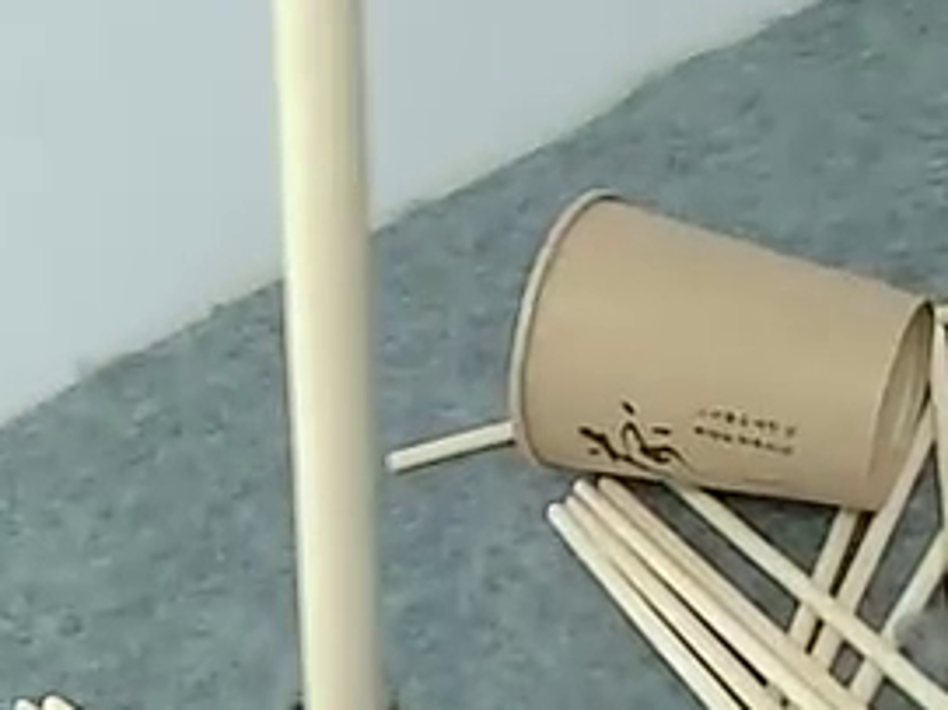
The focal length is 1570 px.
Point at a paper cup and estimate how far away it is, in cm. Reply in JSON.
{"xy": [627, 375], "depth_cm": 39.9}
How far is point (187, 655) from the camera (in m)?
0.386
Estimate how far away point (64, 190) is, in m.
0.521
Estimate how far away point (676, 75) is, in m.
0.538
